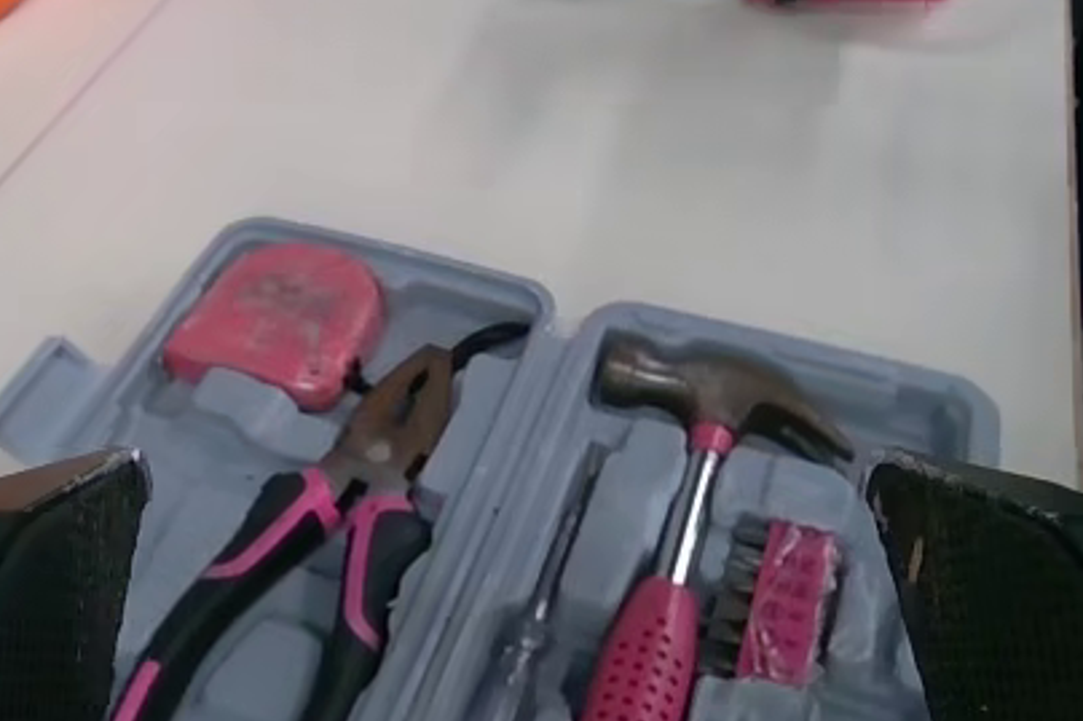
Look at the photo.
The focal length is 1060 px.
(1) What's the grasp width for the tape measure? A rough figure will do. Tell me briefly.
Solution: Approximately 59 millimetres.
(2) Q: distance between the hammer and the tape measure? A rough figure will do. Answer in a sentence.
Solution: That's roughly 143 millimetres.
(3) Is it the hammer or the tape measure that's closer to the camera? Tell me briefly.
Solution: The hammer, I think.
